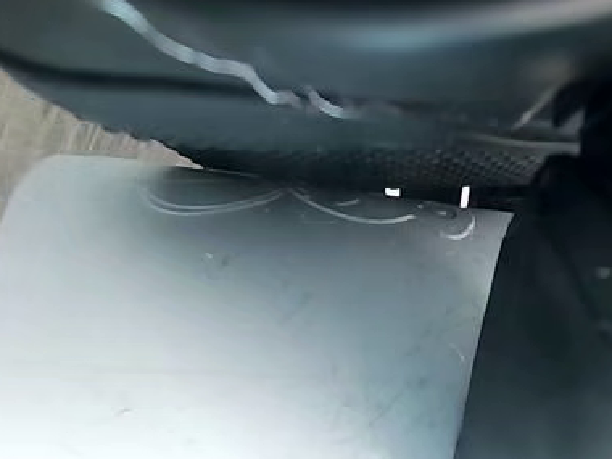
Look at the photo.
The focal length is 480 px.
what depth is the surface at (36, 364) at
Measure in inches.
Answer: 3.2 inches.
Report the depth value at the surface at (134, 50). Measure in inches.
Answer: 2.2 inches.
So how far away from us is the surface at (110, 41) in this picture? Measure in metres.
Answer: 0.056 metres.
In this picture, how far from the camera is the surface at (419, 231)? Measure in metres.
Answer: 0.086 metres.
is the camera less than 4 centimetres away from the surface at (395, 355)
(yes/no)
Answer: No.
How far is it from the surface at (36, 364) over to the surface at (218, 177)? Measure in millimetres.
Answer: 42 millimetres.
